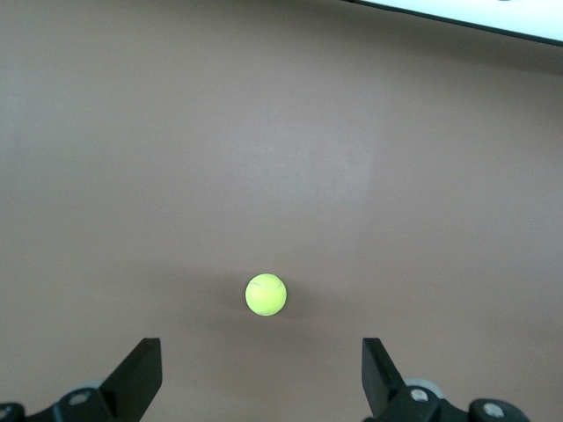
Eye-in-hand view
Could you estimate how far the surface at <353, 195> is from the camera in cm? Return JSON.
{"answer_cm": 56.5}

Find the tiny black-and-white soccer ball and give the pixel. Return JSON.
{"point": null}

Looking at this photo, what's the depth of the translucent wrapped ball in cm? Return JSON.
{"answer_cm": null}

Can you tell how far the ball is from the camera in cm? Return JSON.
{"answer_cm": 53.8}

